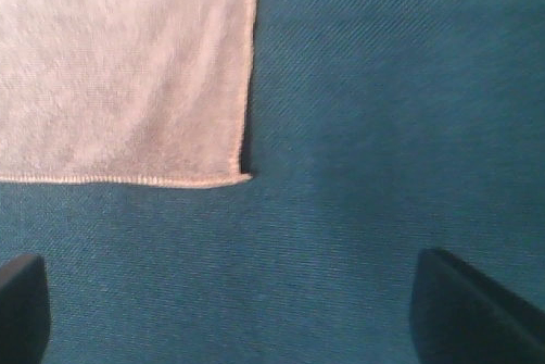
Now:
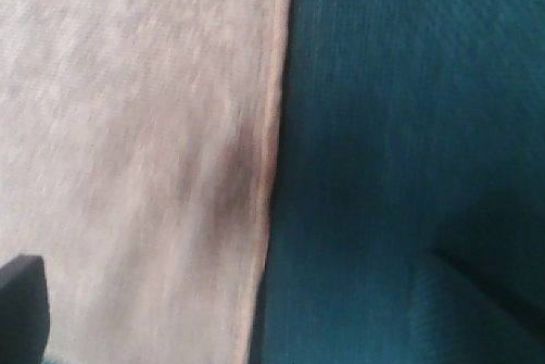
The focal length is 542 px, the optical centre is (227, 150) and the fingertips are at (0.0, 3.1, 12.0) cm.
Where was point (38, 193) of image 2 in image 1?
[95, 67]
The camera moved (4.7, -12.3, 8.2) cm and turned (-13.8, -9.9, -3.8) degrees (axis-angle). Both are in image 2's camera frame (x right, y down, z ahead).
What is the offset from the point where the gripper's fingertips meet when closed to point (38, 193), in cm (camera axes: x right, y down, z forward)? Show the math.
In image 1: (95, 67)
Lens distortion: small
Without the rotation = (95, 67) rotated by (13.8, 9.9, 3.8) degrees = (196, -77)
Disparity in y = -77 - 193 = -270 px
Pixels from centre = -77 - 150 = -227 px
Depth = (focal length * move down - pixels from centre * move ahead) / disparity = (542 * (-12.3) - (-227) * 8.2) / (-270) = (-6666.6 - (-1861.4)) / (-270) = -4805.2 / (-270) = 17.8 cm
Right of the camera = (x - centre x) * depth / focal length = (38 - 227) * 17.8 / 542 = -6.2 cm
Down from the camera = (y - centre y) * depth / focal length = (193 - 150) * 17.8 / 542 = 1.4 cm
Offset = (right, down, depth) - fingertips = (-6.2, 1.4, 17.8) - (0.0, 3.1, 12.0) = (-6.2, -1.7, 5.8) cm
Between the fingers? no
